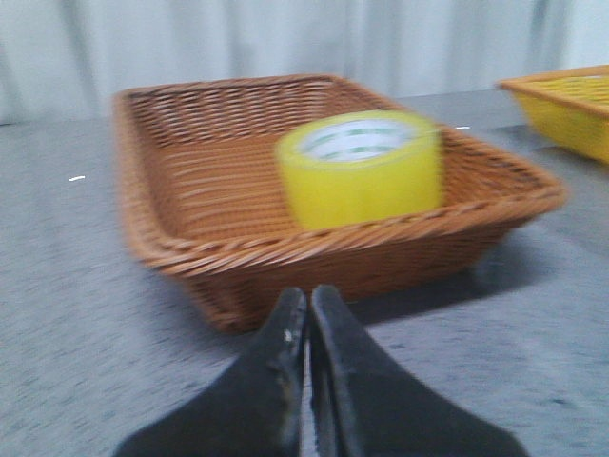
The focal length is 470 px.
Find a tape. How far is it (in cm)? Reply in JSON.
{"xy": [366, 166], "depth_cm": 27.8}
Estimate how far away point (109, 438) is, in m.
0.196
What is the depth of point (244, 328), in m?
0.246
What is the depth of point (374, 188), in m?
0.282
